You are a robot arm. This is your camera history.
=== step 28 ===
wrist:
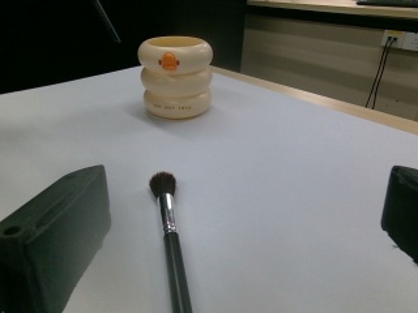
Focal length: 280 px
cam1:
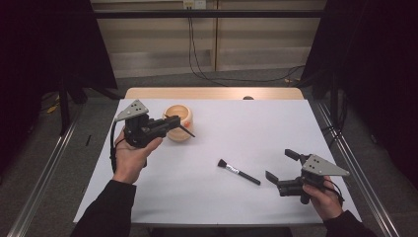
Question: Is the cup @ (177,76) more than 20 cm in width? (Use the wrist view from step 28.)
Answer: no

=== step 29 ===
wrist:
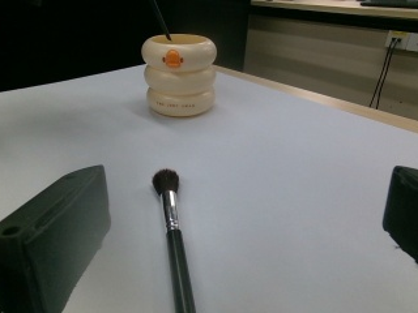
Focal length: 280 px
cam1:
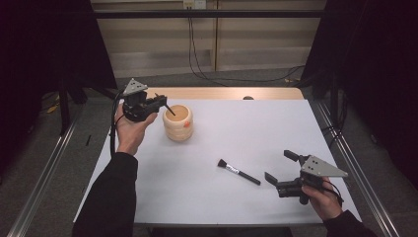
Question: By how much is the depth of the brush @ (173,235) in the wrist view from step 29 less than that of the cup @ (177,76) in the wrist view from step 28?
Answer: 16.3 cm

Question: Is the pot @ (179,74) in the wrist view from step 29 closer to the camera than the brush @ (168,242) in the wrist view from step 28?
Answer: no

